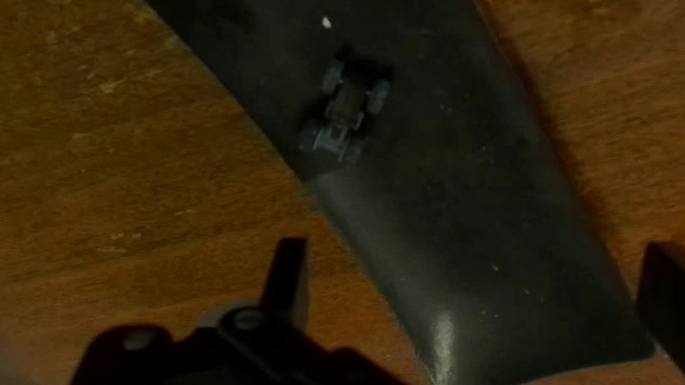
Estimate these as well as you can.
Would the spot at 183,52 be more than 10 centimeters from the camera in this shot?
yes

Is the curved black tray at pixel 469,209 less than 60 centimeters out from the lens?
yes

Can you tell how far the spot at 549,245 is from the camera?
26.1 centimeters

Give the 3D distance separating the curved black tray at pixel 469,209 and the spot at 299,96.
8.7 centimeters

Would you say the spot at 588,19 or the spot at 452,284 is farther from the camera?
the spot at 452,284

